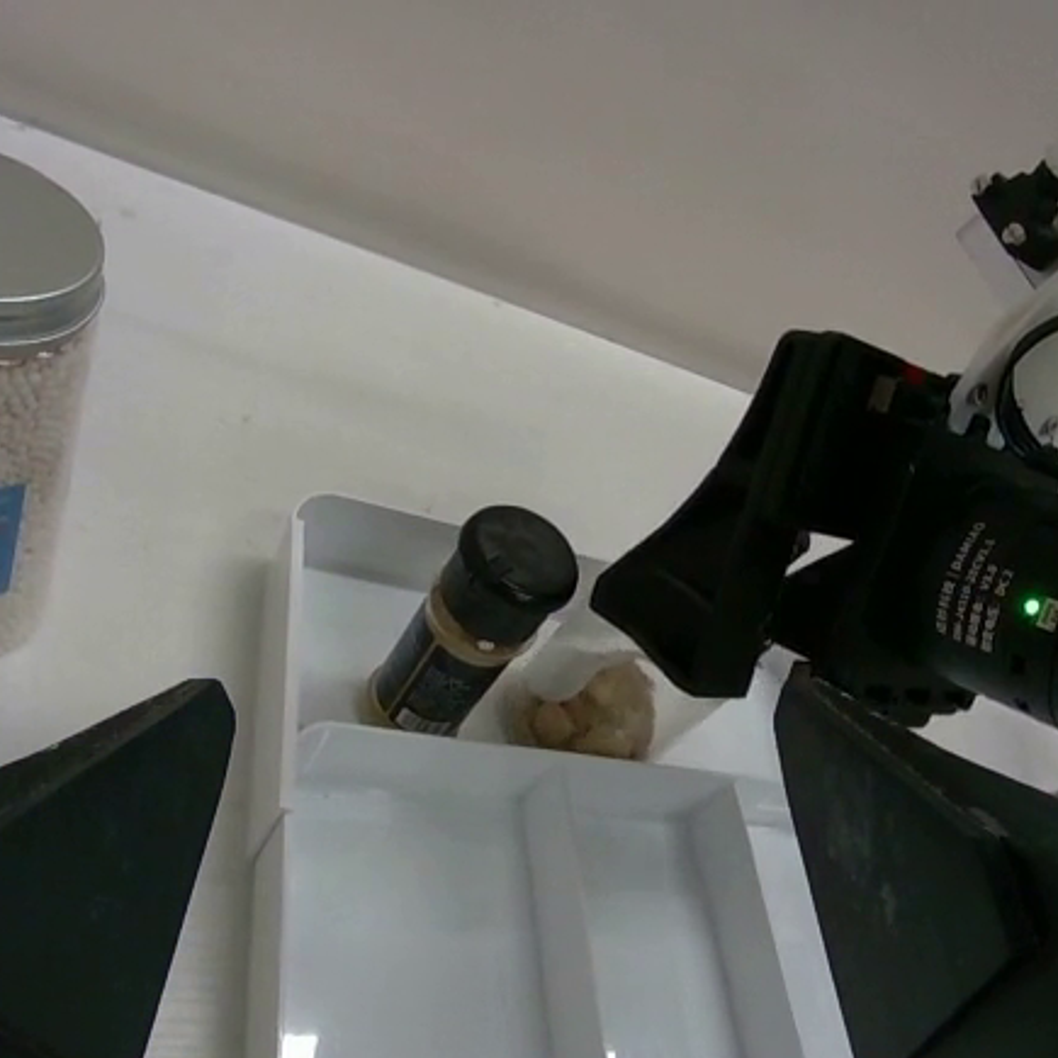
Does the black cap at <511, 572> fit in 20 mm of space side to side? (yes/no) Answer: No.
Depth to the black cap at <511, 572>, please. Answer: 290 mm.
